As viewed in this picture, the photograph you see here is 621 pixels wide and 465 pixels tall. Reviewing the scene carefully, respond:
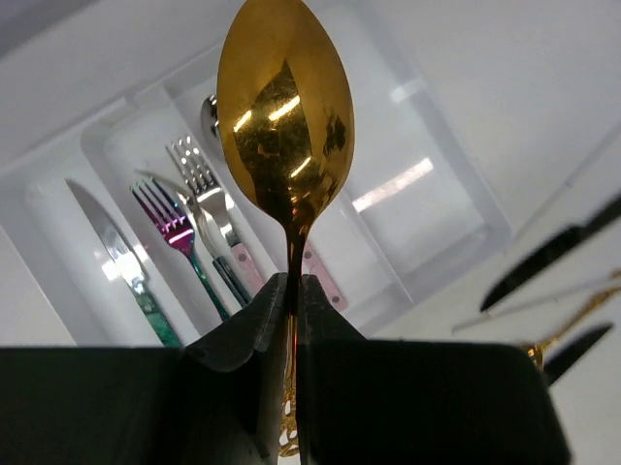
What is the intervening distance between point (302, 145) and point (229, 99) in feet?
0.100

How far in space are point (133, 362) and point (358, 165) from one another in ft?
1.049

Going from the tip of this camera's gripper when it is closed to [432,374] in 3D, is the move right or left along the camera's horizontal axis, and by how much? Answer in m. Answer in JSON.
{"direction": "right", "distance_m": 0.016}

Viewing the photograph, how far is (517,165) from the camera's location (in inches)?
13.55

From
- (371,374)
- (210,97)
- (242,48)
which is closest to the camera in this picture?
(371,374)

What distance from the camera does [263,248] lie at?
0.333 meters

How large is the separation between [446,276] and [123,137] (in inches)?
12.21

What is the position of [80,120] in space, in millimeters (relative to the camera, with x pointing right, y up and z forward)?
(-200, 104, 331)

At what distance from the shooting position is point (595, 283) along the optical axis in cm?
34.8

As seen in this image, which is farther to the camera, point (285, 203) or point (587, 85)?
point (587, 85)

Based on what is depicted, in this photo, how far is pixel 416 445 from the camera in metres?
0.029

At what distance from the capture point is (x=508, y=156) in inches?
13.53

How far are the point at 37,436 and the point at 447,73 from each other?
0.383 m

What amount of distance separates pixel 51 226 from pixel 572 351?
1.591 ft

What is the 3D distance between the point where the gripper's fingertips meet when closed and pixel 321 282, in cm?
18.5

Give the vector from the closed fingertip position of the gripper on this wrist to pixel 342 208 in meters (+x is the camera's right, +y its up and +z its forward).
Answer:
(0.037, 0.043, 0.188)

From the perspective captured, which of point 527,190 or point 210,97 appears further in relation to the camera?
point 527,190

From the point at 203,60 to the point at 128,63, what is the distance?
73mm

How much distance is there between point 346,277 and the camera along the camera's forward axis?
338 millimetres

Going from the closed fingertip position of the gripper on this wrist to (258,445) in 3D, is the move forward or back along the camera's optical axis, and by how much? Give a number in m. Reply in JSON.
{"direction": "back", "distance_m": 0.068}

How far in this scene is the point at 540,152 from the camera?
0.345m

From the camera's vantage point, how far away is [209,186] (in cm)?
32.4

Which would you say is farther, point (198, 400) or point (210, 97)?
point (210, 97)

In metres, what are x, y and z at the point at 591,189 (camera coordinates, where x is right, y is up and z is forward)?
(0.263, 0.045, 0.346)

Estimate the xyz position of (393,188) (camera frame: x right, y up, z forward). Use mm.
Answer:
(78, 45, 339)

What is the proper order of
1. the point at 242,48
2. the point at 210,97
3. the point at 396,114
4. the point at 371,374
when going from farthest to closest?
the point at 396,114
the point at 210,97
the point at 242,48
the point at 371,374

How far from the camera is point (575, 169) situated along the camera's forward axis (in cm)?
34.6
